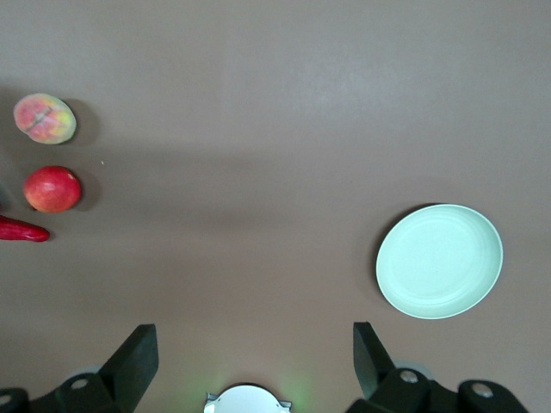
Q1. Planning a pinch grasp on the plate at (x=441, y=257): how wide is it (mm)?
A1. Somewhere near 229 mm.

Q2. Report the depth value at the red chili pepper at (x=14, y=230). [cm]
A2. Approximately 57.2 cm.

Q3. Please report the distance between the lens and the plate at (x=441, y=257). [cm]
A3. 61.5 cm or so.

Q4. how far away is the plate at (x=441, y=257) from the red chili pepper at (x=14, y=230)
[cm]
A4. Close to 76.3 cm.

